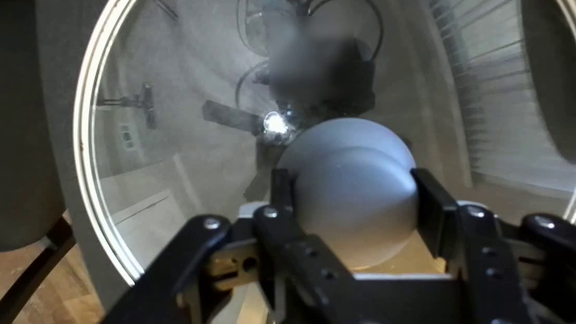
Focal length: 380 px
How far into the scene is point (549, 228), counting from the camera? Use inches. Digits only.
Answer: 4.5
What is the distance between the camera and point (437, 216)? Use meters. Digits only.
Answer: 0.138
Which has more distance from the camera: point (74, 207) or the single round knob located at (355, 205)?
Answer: point (74, 207)
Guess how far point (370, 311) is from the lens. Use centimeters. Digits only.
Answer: 7.4
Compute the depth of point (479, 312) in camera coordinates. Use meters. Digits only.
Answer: 0.076
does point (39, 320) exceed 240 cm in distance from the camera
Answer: No.
